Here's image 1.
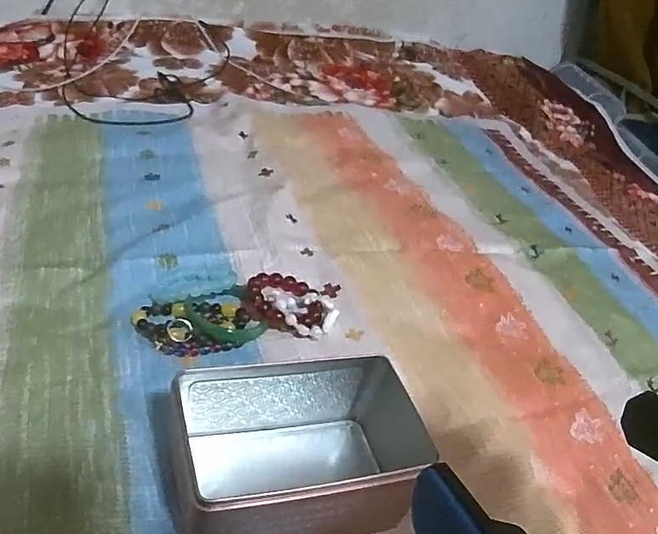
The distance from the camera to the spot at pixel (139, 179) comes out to 58.8 centimetres.
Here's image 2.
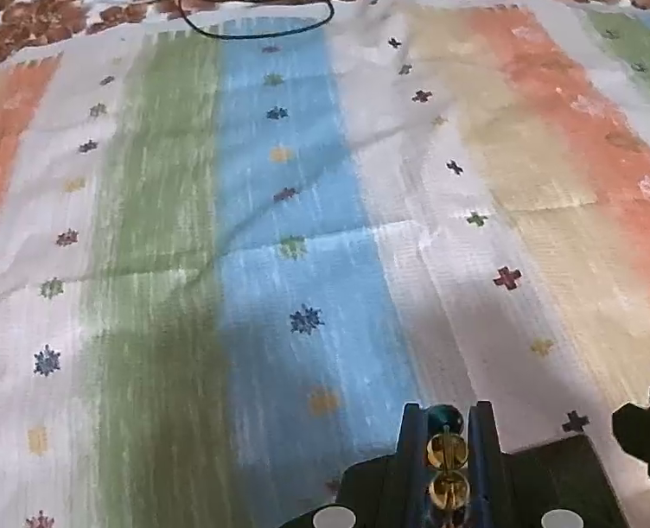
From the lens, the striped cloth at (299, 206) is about 40.5 centimetres away.
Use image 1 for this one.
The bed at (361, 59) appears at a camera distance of 105.8 centimetres.
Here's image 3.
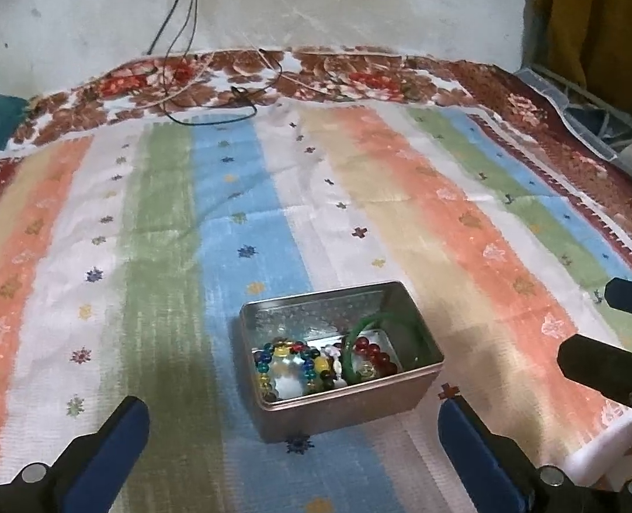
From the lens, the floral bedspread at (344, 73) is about 90.6 centimetres away.
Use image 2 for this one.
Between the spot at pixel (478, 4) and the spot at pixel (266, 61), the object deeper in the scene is the spot at pixel (478, 4).
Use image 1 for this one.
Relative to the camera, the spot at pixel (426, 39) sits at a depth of 120.7 centimetres.
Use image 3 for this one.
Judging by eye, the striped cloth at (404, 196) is 52.8 centimetres from the camera.
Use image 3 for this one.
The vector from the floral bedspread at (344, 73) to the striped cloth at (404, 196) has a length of 56.6 centimetres.
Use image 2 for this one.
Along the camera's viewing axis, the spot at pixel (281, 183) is 42.7 centimetres out.
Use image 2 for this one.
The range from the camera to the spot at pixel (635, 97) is 51.9 centimetres.
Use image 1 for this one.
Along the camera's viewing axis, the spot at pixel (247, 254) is 50.5 centimetres out.
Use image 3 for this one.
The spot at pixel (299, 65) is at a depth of 89.4 centimetres.
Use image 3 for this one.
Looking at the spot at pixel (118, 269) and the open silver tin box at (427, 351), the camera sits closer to the open silver tin box at (427, 351).
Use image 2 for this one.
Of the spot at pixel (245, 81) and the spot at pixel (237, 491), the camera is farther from the spot at pixel (245, 81).
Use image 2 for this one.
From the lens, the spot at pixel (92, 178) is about 44.4 centimetres away.
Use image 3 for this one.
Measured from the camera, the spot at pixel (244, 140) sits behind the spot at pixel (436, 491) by 40.8 centimetres.
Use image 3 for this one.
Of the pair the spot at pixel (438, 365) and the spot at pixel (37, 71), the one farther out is the spot at pixel (37, 71).
